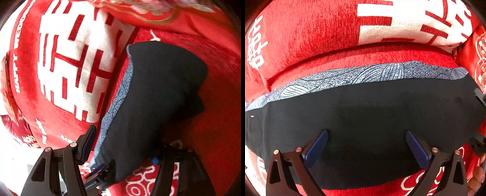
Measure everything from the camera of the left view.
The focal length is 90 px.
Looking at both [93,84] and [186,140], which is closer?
[186,140]

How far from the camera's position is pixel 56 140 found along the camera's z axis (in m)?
0.458

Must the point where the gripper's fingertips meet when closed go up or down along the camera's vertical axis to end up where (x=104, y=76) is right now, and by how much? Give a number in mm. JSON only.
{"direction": "up", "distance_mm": 105}

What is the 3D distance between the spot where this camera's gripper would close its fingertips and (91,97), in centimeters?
15.4

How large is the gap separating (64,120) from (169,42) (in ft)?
1.308

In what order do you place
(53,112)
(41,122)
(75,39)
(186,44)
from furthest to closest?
(41,122)
(53,112)
(75,39)
(186,44)

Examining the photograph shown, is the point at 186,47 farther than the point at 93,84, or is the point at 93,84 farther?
the point at 93,84

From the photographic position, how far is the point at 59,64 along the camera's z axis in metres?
0.203

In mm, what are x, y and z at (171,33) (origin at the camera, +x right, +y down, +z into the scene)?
(67, -87, 79)

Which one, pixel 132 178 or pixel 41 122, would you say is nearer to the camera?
pixel 132 178

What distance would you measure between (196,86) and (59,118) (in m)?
0.412

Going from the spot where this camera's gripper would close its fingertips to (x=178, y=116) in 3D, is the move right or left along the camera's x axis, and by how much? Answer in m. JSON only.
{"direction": "right", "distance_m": 0.059}

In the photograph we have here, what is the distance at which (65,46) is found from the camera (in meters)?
0.176

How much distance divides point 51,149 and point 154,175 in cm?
13.1

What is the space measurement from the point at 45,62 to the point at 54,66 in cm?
4.8

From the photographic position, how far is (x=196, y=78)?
5.9 centimetres

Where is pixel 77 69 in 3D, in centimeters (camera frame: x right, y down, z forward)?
(-10.5, -8.4, 20.9)

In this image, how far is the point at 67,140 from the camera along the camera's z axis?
0.418m

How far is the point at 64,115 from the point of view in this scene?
0.305m

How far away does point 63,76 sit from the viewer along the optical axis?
8.69 inches

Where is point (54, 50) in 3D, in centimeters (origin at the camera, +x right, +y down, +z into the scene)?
(-17.7, -14.4, 18.3)

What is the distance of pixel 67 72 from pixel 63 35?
0.103 meters

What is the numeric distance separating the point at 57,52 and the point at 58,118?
0.843 ft

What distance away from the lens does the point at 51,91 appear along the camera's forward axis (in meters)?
0.256

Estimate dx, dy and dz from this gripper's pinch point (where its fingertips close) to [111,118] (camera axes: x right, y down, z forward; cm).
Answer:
(-1.6, -0.3, 6.5)

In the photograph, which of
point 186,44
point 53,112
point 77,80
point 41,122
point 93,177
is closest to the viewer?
point 186,44

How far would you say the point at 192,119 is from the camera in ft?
0.222
